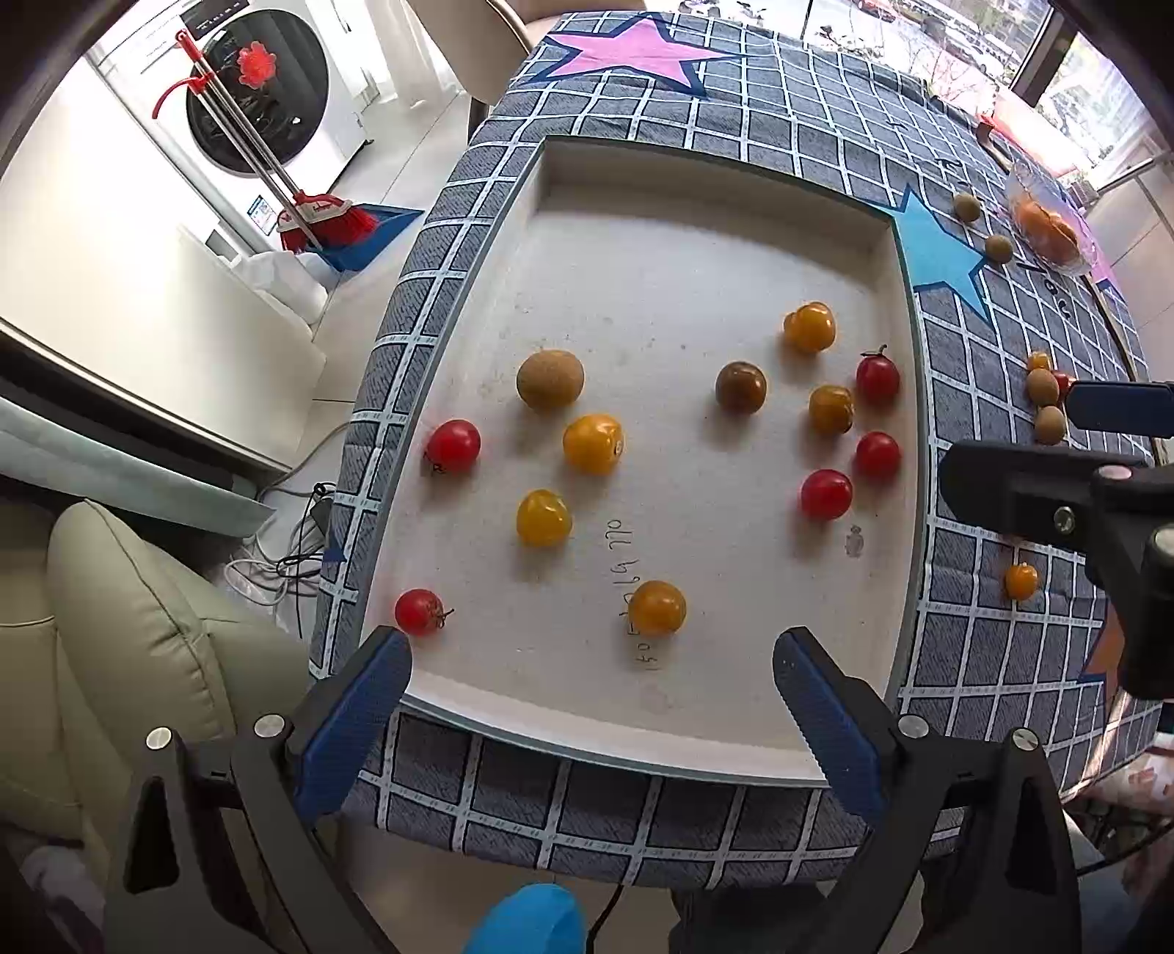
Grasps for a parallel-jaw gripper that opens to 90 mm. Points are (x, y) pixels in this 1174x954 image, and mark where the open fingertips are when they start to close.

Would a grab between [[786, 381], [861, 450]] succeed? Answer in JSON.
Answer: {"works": false, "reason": "blocked"}

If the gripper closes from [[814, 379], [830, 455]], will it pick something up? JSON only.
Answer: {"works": true}

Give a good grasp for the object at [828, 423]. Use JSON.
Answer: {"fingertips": [[779, 415], [865, 415]]}

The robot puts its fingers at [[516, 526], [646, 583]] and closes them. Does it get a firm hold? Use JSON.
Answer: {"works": false, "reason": "finger_hits_object"}

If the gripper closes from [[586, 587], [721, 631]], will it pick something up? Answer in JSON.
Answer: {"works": true}

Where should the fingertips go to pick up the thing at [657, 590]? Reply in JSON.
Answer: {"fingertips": [[602, 608], [707, 604]]}

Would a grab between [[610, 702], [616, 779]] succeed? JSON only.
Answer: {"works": true}

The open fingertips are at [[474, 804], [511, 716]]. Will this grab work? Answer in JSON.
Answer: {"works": false, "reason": "off_balance"}

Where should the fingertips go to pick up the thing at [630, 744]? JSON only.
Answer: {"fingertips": [[605, 768], [621, 713]]}

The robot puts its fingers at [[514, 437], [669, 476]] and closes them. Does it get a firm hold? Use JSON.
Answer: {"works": true}

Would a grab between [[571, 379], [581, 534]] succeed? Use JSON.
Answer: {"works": false, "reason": "blocked"}

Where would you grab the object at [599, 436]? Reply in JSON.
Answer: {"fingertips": [[540, 456], [646, 445]]}

